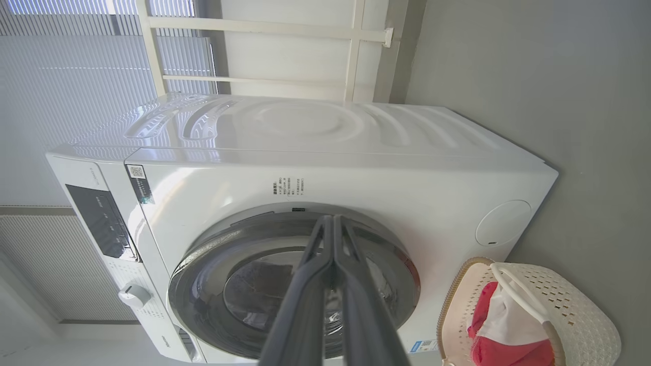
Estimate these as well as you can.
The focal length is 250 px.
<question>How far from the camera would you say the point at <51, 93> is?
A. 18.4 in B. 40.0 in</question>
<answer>B. 40.0 in</answer>
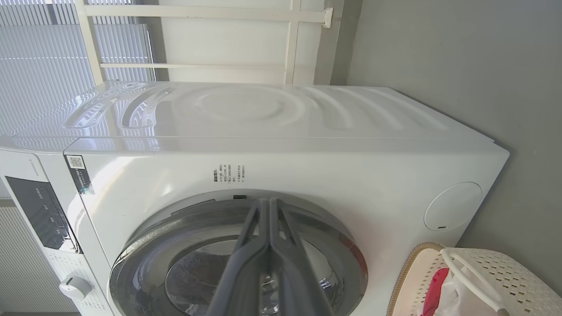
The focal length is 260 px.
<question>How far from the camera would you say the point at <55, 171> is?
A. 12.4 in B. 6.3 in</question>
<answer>A. 12.4 in</answer>
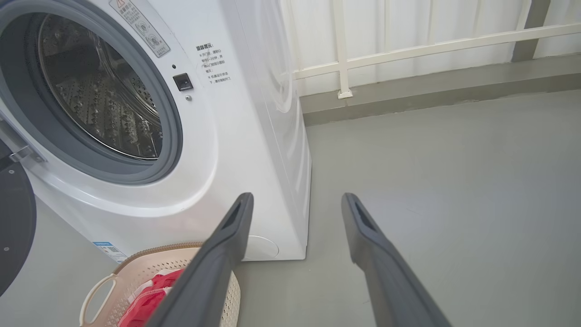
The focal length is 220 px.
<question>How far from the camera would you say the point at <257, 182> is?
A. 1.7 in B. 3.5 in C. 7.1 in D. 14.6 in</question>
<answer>D. 14.6 in</answer>
